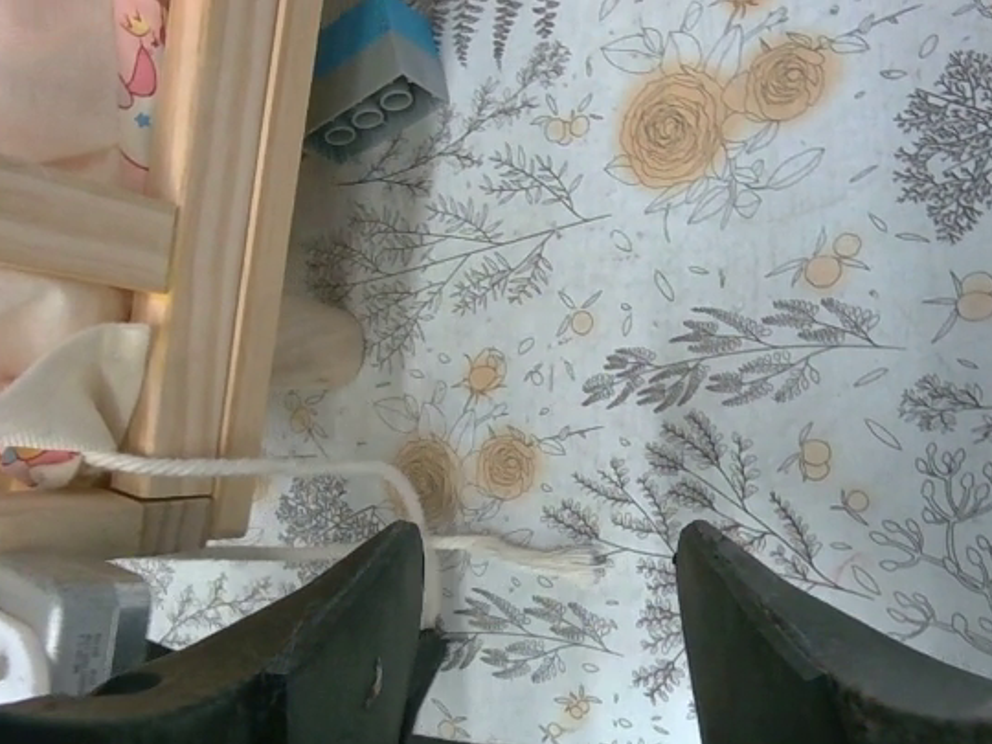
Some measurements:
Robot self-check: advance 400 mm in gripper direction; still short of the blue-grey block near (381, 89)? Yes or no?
No.
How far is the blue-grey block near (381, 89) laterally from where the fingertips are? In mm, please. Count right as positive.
-69
